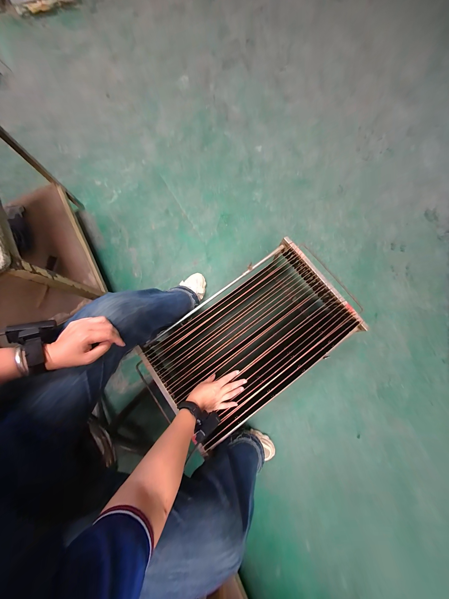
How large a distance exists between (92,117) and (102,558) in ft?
5.76

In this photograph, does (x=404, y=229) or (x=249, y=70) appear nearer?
(x=404, y=229)

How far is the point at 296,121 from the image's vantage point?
3.644ft

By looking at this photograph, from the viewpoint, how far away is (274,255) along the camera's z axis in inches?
29.74

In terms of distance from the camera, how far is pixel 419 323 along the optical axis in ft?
2.83

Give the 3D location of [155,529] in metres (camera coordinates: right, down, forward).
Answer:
(-0.093, 0.310, 0.267)

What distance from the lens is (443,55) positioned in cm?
131.6

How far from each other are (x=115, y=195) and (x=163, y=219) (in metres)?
0.27

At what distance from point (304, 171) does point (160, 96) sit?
100.8cm

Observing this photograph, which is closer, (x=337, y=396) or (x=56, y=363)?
(x=56, y=363)

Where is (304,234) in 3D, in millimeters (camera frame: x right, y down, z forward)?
(391, -318, 970)

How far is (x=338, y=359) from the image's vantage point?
2.776 ft

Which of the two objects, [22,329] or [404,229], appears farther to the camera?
[404,229]

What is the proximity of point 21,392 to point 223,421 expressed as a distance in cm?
46.4

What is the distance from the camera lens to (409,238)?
0.95 metres

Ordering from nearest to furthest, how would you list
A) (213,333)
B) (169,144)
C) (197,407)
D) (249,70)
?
(197,407) < (213,333) < (169,144) < (249,70)

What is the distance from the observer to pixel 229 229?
99.7 cm

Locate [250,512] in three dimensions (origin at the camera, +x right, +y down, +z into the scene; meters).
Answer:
(0.056, 0.466, 0.432)

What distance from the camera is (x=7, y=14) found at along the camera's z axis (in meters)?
1.29

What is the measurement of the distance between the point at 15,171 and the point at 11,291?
88.0 cm

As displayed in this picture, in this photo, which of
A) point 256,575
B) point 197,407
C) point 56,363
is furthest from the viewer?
point 256,575

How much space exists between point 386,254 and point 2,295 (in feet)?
5.15

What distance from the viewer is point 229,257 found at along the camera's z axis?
3.163 feet
